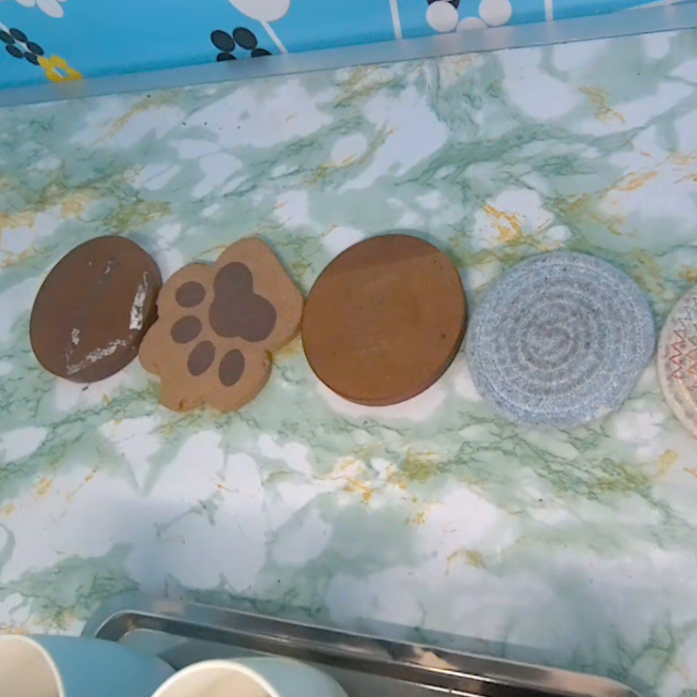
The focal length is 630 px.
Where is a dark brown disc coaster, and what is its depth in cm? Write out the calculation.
Pixel: (387, 301)
Opposite edges: (330, 388), (440, 251)
Size in pixels = sqrt((440 - 330)^2 + (388 - 251)^2) = 176 px
Real size: about 10.9 cm
Depth = focal length * real size / size in pixels = 630 * 10.9 / 176 = 39.0 cm
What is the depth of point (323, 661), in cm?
35.6
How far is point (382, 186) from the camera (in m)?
0.45
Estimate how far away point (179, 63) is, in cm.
57.9
